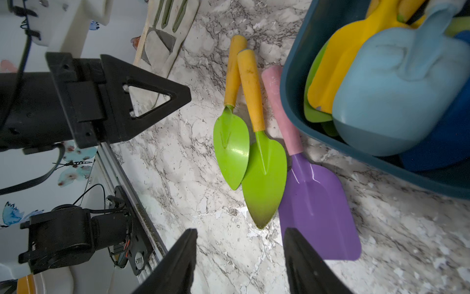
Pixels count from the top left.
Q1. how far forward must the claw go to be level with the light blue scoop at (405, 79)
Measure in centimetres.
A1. Roughly 6.3 cm.

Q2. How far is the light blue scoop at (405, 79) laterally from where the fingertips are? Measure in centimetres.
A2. 12.0 cm right, roughly.

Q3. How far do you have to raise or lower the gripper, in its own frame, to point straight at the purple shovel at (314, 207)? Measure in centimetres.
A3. It's 4.8 cm down in the gripper's frame.

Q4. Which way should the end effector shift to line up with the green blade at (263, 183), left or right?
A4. The green blade at (263, 183)? right.

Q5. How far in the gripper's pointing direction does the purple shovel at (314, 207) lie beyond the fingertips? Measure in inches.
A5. Roughly 2.8 in ahead of the tips.

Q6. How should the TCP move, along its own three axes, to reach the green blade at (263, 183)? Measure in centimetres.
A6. Move the gripper 3.5 cm right, 4.7 cm down and 10.9 cm forward.

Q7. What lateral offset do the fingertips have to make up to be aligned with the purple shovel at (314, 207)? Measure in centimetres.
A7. That's 8.4 cm right.

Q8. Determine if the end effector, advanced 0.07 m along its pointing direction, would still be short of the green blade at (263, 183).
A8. yes

